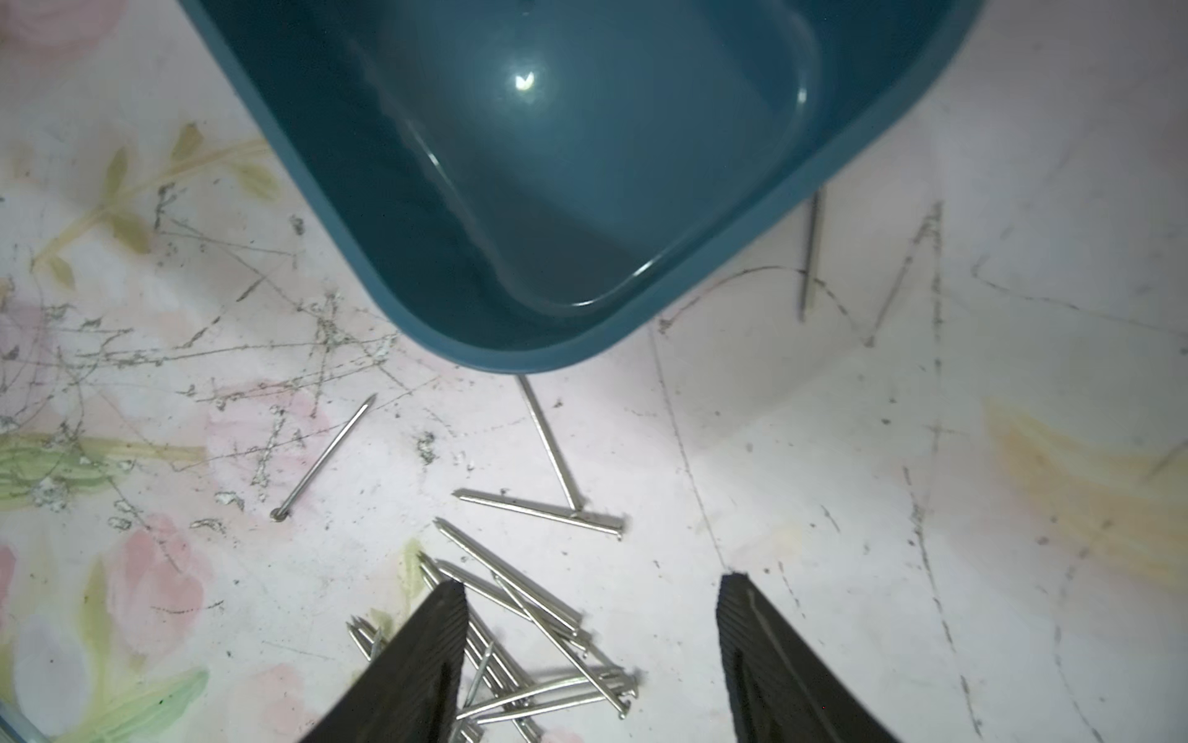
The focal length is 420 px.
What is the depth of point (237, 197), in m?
0.193
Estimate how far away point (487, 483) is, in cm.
17.7
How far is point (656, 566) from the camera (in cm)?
16.6
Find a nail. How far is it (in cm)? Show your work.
Location: (278, 514)
Opposite edges: (273, 521), (376, 398)
Size in the image = sqrt((376 - 273)^2 + (521 - 398)^2) = 160 px
Physical size ≈ 7.5 cm
Distance = focal length * physical size / size in the image = 420 * 7.5 / 160 = 19.7 cm
